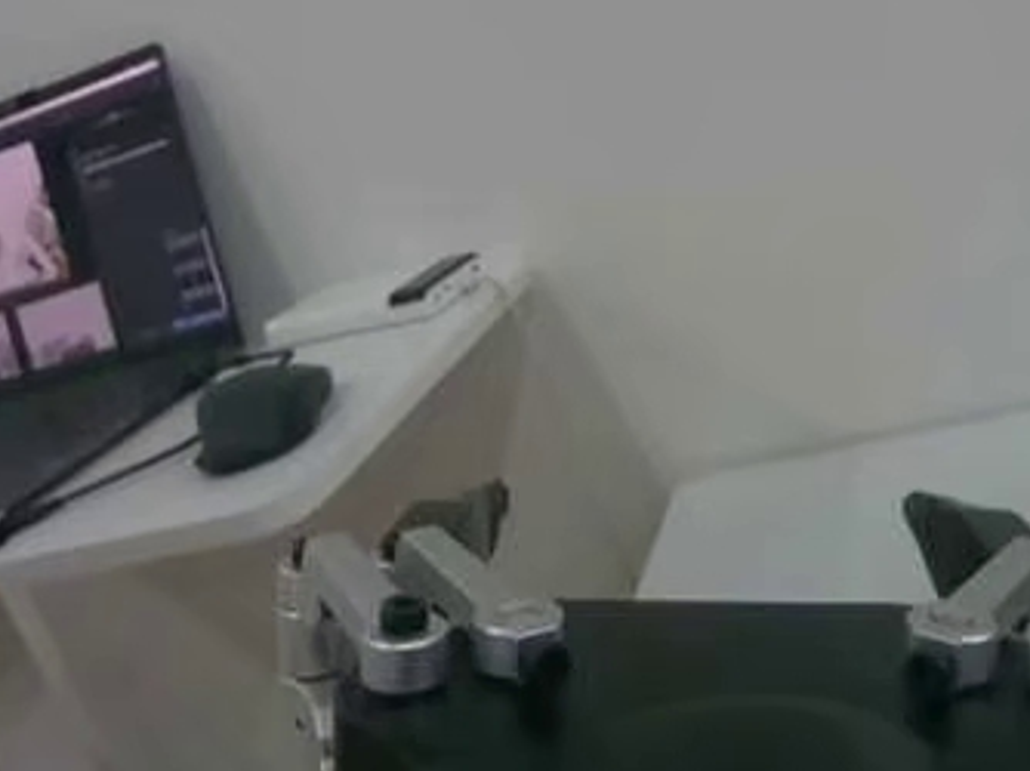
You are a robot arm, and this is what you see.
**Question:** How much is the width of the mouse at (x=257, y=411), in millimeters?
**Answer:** About 73 mm.

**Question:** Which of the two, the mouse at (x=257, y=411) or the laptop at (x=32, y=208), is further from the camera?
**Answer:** The laptop.

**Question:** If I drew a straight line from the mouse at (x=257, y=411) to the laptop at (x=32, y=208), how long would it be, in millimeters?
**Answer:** About 468 mm.

